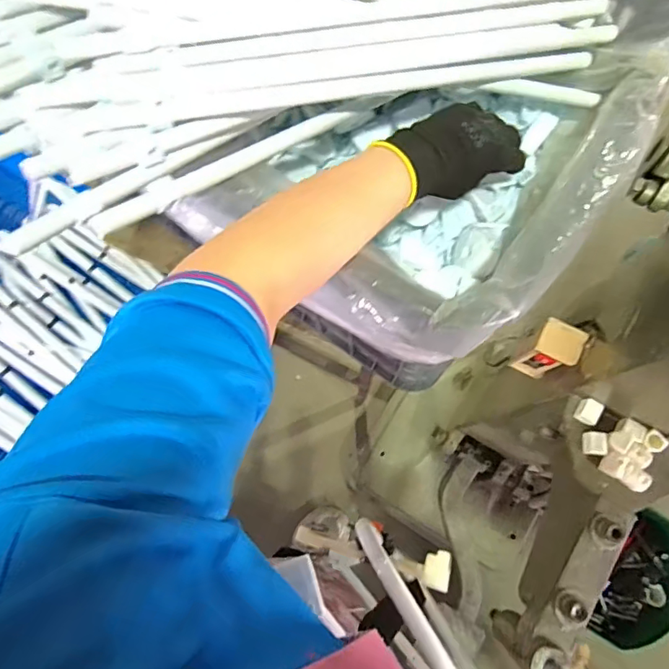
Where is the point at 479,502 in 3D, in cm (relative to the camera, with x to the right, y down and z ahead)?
(37.1, 43.2, 128.0)

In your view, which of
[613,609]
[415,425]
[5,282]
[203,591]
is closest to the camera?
[203,591]

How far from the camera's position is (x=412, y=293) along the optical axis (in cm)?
39.6

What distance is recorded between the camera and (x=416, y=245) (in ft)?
1.880

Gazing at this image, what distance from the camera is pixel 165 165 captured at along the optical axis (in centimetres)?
41.4

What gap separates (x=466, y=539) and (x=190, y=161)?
3.539 ft

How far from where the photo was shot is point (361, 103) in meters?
0.533

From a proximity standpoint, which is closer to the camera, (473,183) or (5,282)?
(473,183)

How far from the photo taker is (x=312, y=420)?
1.453 meters

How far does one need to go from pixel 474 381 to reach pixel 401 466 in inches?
11.85

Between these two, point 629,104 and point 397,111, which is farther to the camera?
point 397,111

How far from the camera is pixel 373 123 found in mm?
593

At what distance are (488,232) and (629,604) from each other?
1.446 feet

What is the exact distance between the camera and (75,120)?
0.403 metres

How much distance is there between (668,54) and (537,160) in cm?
14.6

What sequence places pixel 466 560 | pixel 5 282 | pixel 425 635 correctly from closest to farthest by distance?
pixel 425 635
pixel 5 282
pixel 466 560

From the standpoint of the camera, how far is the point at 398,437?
1.330m

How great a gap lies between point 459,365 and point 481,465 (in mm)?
275

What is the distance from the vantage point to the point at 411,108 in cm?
58.7

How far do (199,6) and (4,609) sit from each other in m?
0.508

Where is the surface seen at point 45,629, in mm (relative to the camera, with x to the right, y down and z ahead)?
(-87, 89, 150)

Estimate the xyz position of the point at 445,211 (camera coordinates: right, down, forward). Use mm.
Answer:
(123, -137, 556)

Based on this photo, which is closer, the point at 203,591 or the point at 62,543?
the point at 62,543
